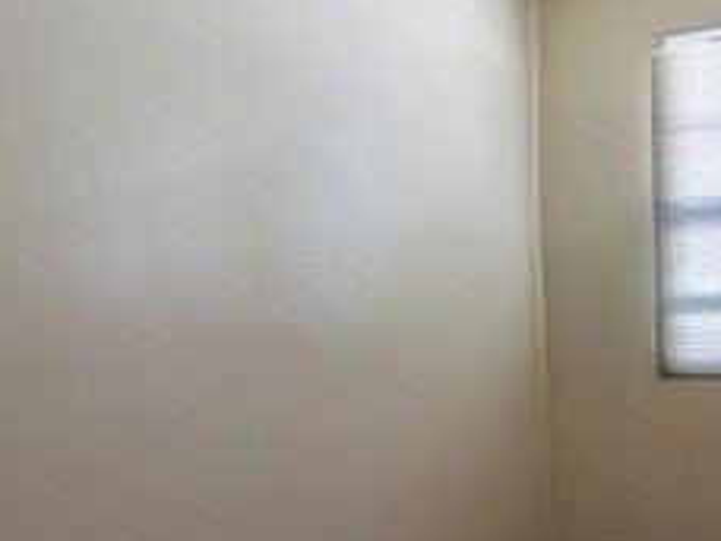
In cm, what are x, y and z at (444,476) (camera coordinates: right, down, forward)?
(31, 73, 379)

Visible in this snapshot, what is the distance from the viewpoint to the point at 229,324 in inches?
127

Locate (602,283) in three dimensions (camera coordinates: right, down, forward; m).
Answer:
(0.93, 0.05, 3.99)

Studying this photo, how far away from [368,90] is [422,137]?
279mm

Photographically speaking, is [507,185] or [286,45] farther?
[507,185]

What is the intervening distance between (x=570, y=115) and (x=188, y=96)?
160 cm

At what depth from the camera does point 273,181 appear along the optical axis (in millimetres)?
3338

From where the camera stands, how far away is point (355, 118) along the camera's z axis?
3.57m

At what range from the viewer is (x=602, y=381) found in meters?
4.01

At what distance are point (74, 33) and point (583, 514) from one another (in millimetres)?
2509

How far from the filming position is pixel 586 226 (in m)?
4.05

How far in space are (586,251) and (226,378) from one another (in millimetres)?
1550

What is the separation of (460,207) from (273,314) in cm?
91

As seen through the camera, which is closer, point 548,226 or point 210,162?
point 210,162

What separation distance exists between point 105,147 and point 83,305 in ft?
1.37

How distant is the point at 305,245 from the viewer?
341 cm

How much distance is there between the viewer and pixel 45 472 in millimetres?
2857

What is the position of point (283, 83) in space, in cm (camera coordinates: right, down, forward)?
(-22, -57, 337)

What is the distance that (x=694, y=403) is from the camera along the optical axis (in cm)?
372

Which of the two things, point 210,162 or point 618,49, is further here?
point 618,49

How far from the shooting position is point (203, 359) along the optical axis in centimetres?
316
